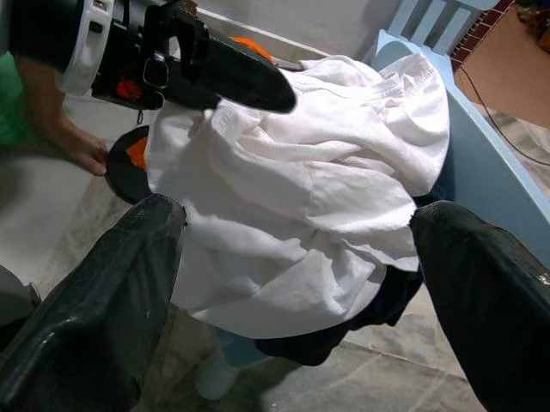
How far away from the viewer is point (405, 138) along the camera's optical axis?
1.226ft

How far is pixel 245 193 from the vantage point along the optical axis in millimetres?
250

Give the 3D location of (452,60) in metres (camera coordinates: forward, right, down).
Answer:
(1.282, 0.649, -0.520)

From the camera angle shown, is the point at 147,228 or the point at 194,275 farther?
the point at 194,275

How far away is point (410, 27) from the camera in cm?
125.5

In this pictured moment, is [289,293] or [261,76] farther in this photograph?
[289,293]

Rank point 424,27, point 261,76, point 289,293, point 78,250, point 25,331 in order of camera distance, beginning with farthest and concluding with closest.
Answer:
1. point 424,27
2. point 78,250
3. point 289,293
4. point 261,76
5. point 25,331

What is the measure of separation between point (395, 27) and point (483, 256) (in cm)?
140.4

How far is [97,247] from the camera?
0.07 meters

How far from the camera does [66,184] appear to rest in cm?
94.9

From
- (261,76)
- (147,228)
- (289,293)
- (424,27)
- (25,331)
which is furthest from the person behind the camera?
(424,27)

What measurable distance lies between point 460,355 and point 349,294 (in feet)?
0.65

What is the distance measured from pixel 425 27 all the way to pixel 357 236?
4.098ft

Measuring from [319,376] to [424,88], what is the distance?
0.70m

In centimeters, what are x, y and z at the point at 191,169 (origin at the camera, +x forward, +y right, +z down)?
(26.0, -6.2, -2.4)

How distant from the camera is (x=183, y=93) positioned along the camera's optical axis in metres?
0.23

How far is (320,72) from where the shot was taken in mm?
406

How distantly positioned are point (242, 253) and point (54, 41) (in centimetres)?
16.8

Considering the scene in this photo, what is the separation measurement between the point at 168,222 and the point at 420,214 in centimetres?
6.8

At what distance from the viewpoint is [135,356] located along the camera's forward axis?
0.228 feet

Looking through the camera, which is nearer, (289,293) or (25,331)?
(25,331)

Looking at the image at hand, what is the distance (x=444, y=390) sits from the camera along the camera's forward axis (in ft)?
3.00

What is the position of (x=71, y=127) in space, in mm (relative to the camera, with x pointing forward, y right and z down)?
(962, -560, -206)
